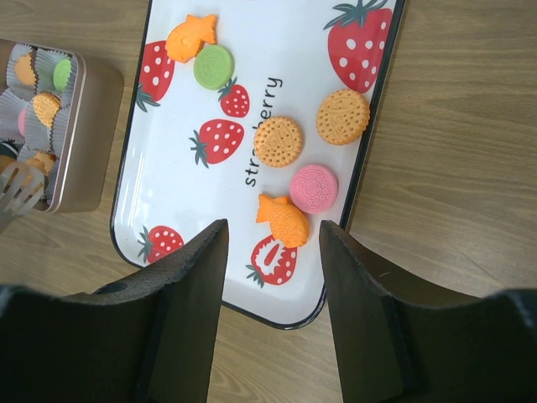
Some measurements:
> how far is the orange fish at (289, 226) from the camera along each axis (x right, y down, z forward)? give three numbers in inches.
(0.6, 0.8, 11.5)
